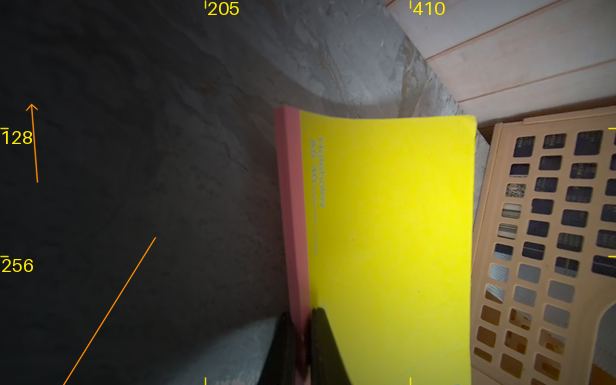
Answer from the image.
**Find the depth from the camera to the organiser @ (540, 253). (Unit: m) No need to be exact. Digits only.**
0.20

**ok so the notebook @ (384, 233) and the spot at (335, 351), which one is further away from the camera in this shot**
notebook @ (384, 233)

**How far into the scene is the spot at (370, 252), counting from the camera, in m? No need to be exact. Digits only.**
0.12

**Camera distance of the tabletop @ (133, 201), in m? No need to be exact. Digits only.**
0.07

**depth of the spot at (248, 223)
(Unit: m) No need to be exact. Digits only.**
0.09

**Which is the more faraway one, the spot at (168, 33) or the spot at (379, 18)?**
spot at (379, 18)

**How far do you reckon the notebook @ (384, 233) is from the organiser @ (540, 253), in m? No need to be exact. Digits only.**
0.20

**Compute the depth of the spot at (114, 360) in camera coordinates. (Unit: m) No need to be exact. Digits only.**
0.07

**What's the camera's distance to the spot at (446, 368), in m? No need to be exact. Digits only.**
0.15

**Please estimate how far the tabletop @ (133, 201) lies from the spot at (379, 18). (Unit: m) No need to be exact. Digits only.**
0.15

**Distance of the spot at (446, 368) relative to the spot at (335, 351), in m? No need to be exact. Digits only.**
0.14

